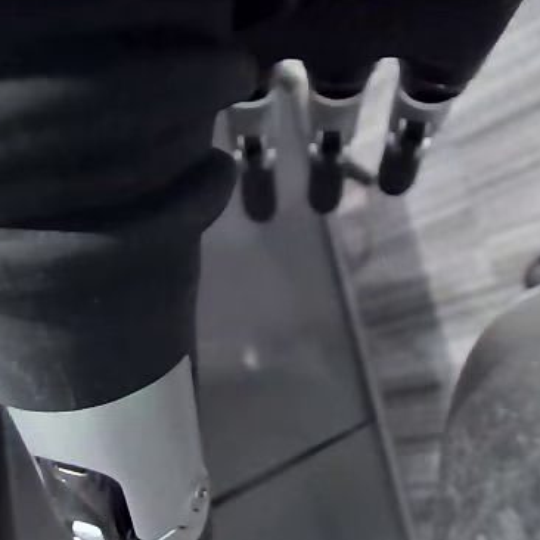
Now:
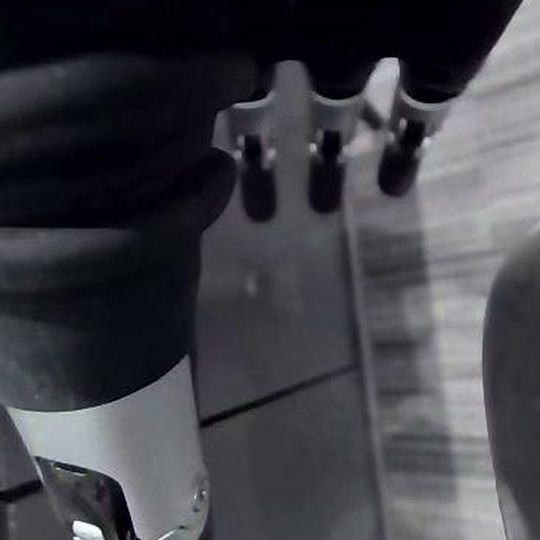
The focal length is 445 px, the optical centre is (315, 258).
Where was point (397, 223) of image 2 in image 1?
[398, 270]
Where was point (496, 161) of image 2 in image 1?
[486, 200]
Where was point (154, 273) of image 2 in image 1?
on the gripper
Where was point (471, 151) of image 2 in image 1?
[460, 193]
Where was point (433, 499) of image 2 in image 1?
out of view
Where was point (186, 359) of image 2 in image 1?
on the gripper
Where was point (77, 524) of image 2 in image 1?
on the gripper
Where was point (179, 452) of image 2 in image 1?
on the gripper
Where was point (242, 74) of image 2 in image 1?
on the gripper
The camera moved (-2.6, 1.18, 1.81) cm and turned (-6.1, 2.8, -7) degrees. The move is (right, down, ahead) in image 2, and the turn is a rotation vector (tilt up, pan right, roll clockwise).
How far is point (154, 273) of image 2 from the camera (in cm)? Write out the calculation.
Match in image 1: it moves with the camera, so can't triangulate
Estimated depth ≈ 6.5 cm
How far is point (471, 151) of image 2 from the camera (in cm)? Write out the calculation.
Match in image 1: (460, 193)
Lens distortion: small
Without the rotation = (460, 193) rotated by (6.1, -2.8, 7) degrees = (449, 162)
Parallax in x = 449 - 471 = -22 px
Pixels from centre = 449 - 315 = 134 px
Depth = (focal length · move right - pixels from centre · move ahead) / parallax = (445 · (-2.6) - 134 · 1.81) / (-22) = (-1157 - 242.54) / (-22) = -1399.54 / (-22) = 63.6 cm
